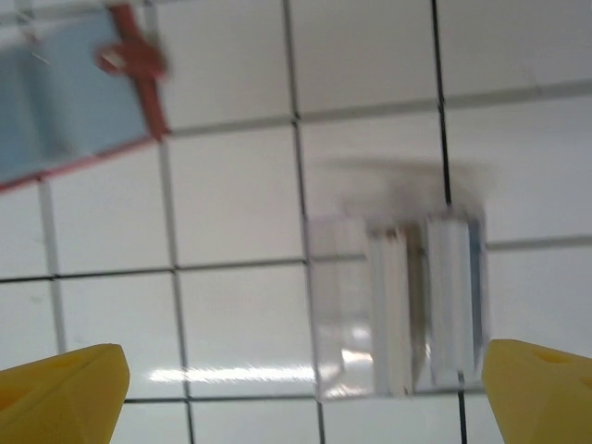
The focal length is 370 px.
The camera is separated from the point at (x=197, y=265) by 0.270 m.
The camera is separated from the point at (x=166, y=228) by 0.271 m.
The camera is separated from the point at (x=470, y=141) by 0.245 m.
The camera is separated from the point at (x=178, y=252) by 0.271 m.
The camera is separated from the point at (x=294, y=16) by 0.254 m.
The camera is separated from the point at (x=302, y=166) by 0.258 m.
